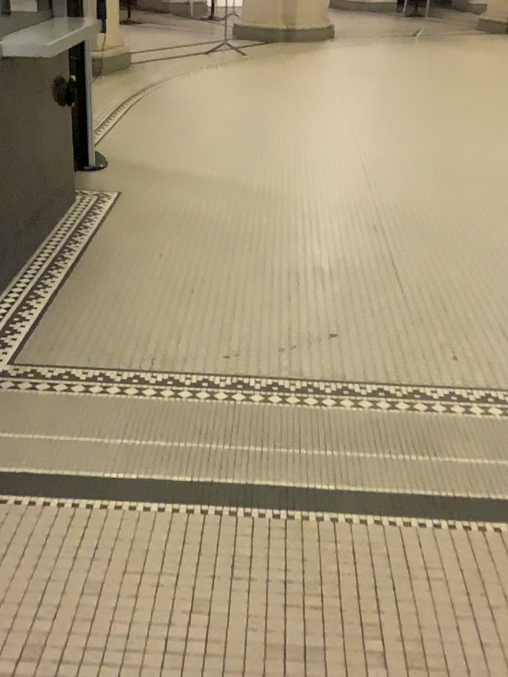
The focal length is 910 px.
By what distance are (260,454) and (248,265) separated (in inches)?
67.5

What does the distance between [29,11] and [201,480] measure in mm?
2916

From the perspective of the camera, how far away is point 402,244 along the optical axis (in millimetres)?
4707

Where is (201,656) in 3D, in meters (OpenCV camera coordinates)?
(-0.12, 0.70, 1.99)

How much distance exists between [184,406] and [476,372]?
43.7 inches

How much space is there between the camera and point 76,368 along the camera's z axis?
3265mm

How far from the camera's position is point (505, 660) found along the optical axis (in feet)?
6.60

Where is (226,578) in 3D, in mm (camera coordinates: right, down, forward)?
(-67, 597, 2246)

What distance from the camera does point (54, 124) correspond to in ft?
16.0

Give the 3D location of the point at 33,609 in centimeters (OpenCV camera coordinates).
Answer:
(-51, 63, 210)

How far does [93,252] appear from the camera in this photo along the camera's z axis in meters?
4.40

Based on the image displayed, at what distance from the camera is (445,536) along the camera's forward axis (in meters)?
2.45

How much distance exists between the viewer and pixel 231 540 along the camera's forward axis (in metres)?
2.39

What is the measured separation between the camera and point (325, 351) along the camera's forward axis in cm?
349

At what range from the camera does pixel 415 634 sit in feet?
6.82
